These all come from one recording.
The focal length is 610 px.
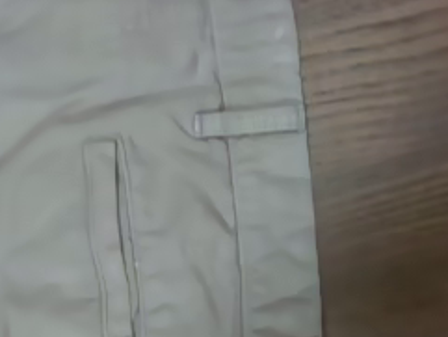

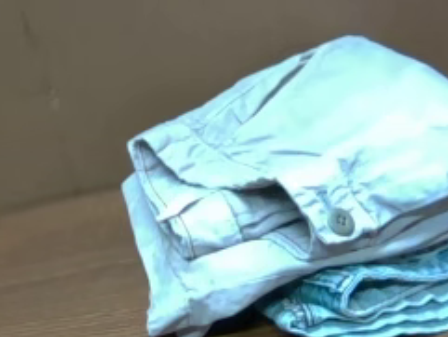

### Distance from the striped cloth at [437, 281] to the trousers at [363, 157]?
0.085 m

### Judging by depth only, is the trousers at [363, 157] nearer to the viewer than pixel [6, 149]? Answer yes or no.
Yes

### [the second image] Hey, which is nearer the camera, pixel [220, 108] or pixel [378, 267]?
Pixel [378, 267]

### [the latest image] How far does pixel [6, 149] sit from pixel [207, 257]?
0.314 m

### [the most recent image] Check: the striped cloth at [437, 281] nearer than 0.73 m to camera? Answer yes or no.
Yes

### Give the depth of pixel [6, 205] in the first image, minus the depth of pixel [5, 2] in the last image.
-0.192 m

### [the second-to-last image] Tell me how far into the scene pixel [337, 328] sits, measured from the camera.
0.308 m

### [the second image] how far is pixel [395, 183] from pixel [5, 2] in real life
0.374 m

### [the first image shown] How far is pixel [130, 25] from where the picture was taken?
0.327 m

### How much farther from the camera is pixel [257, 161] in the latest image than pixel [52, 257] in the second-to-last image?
0.100 m

